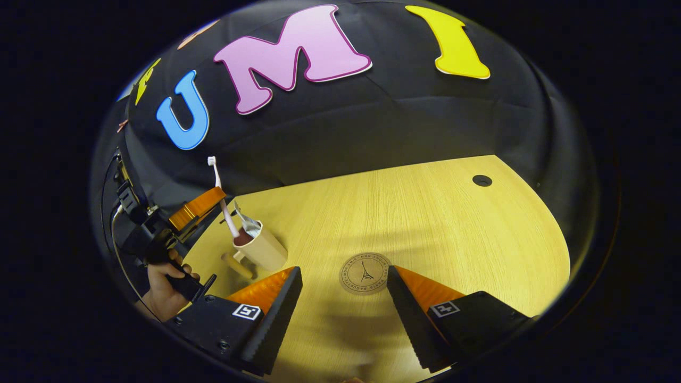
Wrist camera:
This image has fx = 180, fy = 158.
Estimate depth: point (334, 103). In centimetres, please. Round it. I'd estimate 35 cm.
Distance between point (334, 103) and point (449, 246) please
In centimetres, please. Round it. 41 cm
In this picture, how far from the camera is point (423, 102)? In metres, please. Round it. 0.32 m from the camera.
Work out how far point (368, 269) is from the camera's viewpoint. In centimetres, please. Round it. It's roughly 25 cm from the lens.
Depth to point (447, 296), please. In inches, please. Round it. Its depth is about 3 in.
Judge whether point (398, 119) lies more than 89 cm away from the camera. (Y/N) N
